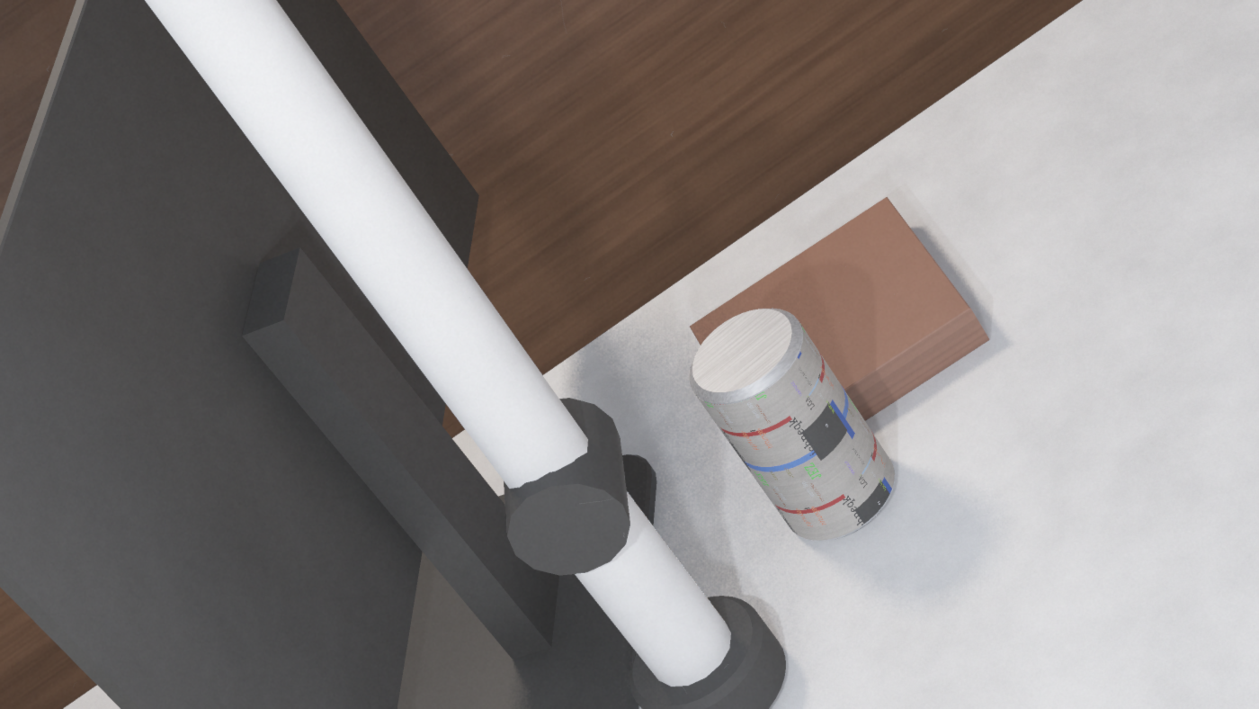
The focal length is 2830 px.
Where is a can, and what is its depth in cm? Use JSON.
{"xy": [792, 424], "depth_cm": 146.2}
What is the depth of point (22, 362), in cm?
123.4
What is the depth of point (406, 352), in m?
1.574
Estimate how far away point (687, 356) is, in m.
1.695
